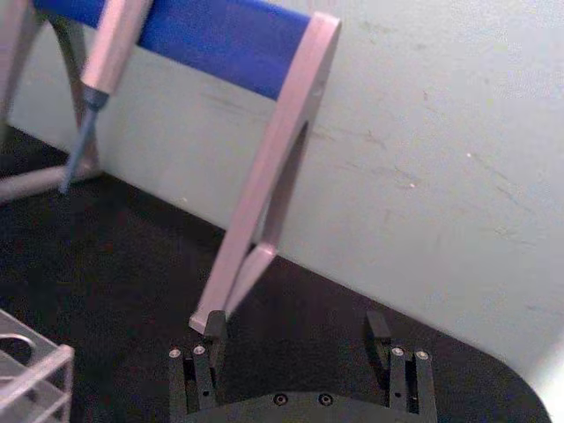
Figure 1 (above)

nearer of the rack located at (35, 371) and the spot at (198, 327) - The rack located at (35, 371).
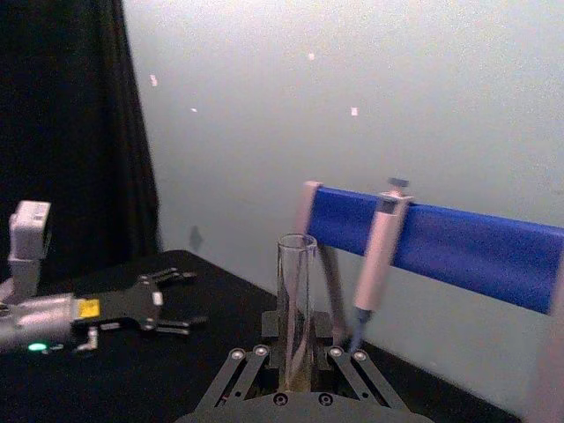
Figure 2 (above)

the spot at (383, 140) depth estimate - 475 mm.
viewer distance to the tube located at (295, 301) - 139 mm.
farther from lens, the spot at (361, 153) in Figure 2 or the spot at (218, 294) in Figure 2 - The spot at (218, 294) in Figure 2.
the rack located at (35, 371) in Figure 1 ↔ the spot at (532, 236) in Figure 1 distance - 434 mm.
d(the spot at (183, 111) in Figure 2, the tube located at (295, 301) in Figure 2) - 774 mm.
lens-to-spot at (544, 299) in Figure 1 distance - 378 mm.
